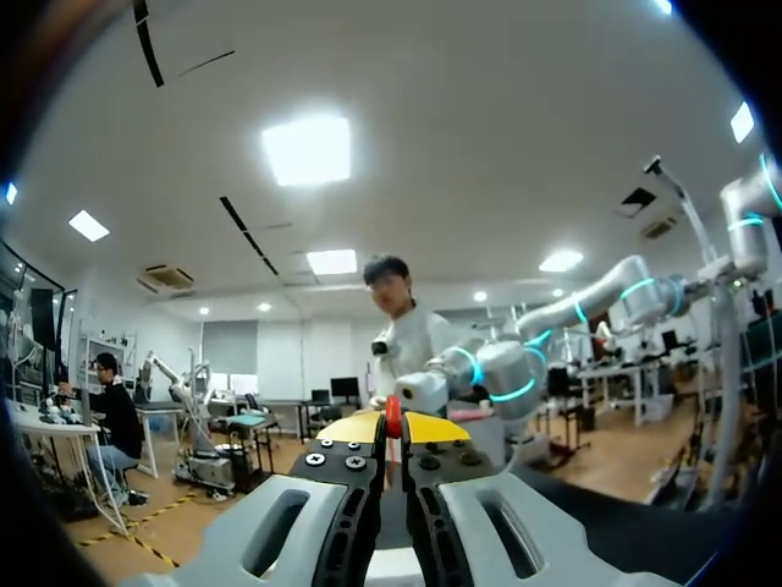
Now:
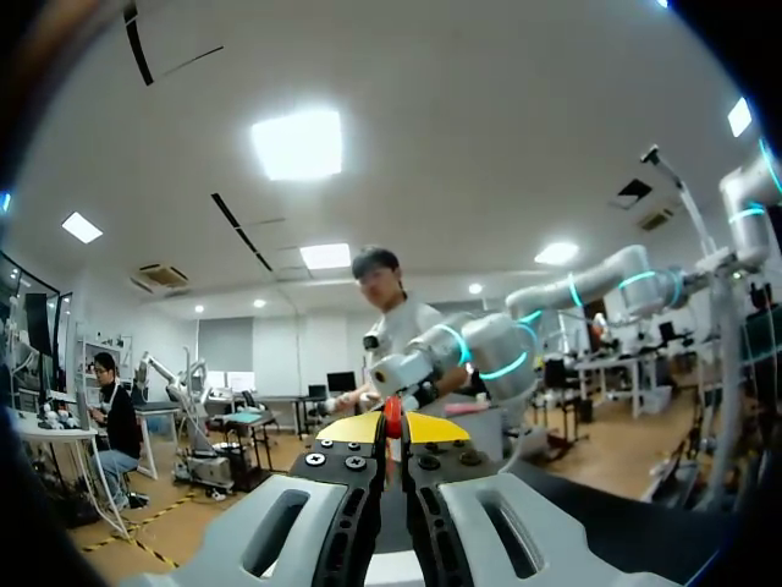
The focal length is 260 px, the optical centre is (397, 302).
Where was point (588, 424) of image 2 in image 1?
[590, 432]
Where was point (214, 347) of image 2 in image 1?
[218, 349]
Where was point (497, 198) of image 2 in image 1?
[503, 207]
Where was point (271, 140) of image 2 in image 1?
[282, 145]
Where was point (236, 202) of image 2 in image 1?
[244, 206]
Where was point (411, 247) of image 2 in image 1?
[416, 253]
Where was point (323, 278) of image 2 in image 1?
[329, 283]
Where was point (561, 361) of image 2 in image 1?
[564, 369]
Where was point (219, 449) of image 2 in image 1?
[221, 450]
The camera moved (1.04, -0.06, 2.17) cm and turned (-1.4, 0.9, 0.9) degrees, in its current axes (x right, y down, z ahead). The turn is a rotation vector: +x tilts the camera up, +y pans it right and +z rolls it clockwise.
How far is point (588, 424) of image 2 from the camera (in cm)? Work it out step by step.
Same point in image 1: (590, 432)
Lens distortion: too large to triangulate
Depth ≈ 236.6 cm
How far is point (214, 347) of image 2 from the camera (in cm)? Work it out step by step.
Same point in image 1: (218, 349)
Lens distortion: too large to triangulate
Depth ≈ 471.5 cm
